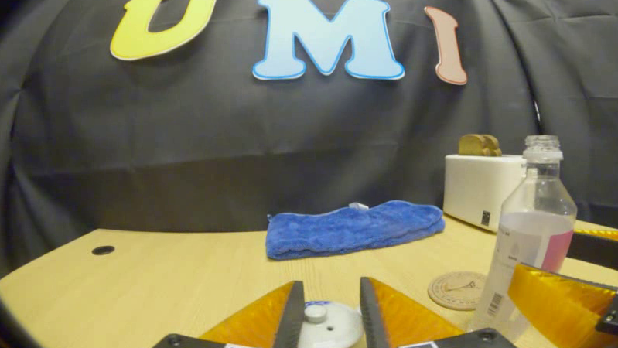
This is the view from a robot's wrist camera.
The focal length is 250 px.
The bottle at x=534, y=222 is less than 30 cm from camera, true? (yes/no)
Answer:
yes
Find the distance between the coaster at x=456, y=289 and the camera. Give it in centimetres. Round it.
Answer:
23 cm
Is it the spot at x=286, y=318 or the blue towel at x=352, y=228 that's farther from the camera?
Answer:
the blue towel at x=352, y=228
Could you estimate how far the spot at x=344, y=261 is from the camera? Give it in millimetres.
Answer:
379 mm
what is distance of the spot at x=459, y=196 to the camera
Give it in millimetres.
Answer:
507 mm
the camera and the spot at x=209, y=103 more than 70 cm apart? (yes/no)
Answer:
no
